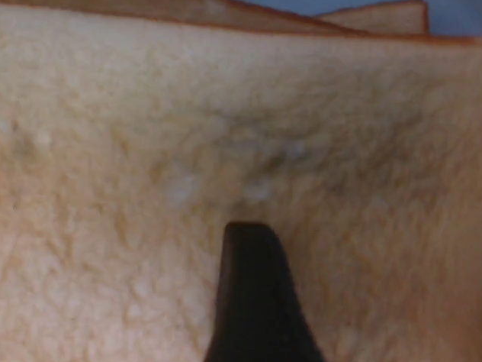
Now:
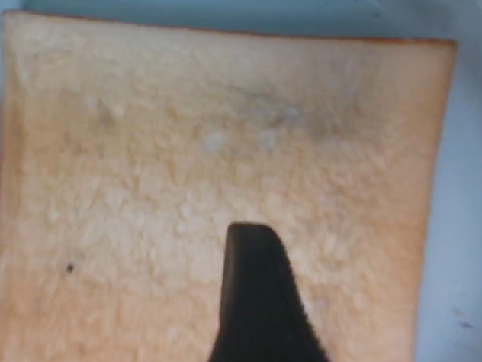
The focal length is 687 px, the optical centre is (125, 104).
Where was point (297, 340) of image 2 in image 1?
on the gripper
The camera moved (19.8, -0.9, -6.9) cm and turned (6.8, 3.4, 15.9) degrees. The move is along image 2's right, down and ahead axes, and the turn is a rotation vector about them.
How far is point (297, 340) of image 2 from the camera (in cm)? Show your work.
Same point in image 1: it moves with the camera, so can't triangulate
Depth ≈ 7.9 cm
